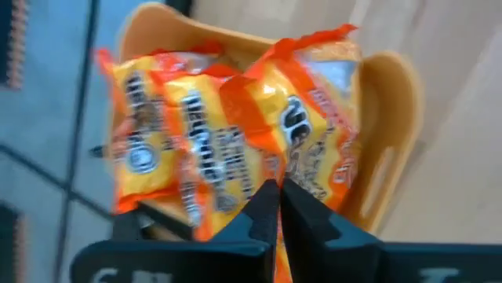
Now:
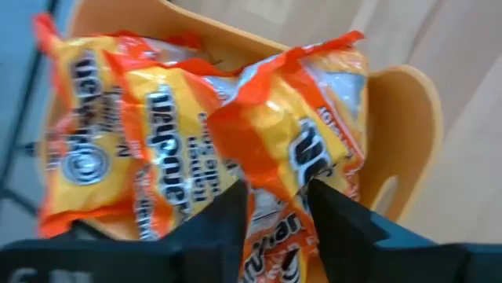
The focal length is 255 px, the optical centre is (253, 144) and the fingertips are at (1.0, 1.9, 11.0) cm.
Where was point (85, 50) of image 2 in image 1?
[133, 70]
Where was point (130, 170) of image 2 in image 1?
[174, 160]
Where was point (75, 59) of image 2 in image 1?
[127, 77]
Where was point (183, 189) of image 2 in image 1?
[217, 170]
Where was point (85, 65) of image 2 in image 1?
[134, 81]
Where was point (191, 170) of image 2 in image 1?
[222, 155]
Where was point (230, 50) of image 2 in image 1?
[245, 52]
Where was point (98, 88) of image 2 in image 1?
[145, 98]
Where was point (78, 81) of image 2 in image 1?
[130, 94]
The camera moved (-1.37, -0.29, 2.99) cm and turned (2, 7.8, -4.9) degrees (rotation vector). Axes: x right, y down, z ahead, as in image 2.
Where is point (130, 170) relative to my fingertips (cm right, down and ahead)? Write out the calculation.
Same point in image 1: (174, 160)
Lens distortion: small
Without the rotation = (174, 160) rotated by (-2, -7.8, 4.9) degrees = (132, 161)
Disparity in y = 161 - 170 = -9 px, too small to triangulate
Estimated depth ≈ 13.9 cm
Right of the camera = (x - centre x) · depth / focal length = (130 - 253) · 13.9 / 255 = -6.7 cm
Down from the camera = (y - centre y) · depth / focal length = (170 - 144) · 13.9 / 255 = 1.4 cm
From the fingertips = (right, down, depth) - fingertips = (-6.7, 1.4, 13.9) - (1.0, 1.9, 11.0) = (-7.7, -0.5, 2.9) cm
Between the fingers? no
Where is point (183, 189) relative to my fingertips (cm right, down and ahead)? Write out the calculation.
Same point in image 1: (217, 170)
Lens distortion: small
Without the rotation = (217, 170) rotated by (-2, -7.8, 4.9) degrees = (178, 175)
Disparity in y = 175 - 189 = -14 px
Pixels from centre = 175 - 144 = 31 px
Depth = (focal length · move down - pixels from centre · move ahead) / disparity = (255 · (-0.29) - 31 · 2.99) / (-14) = (-73.95 - 92.69) / (-14) = -166.64 / (-14) = 11.9 cm
Right of the camera = (x - centre x) · depth / focal length = (183 - 253) · 11.9 / 255 = -3.3 cm
Down from the camera = (y - centre y) · depth / focal length = (189 - 144) · 11.9 / 255 = 2.1 cm
From the fingertips = (right, down, depth) - fingertips = (-3.3, 2.1, 11.9) - (1.0, 1.9, 11.0) = (-4.3, 0.2, 0.9) cm
Between the fingers? maybe
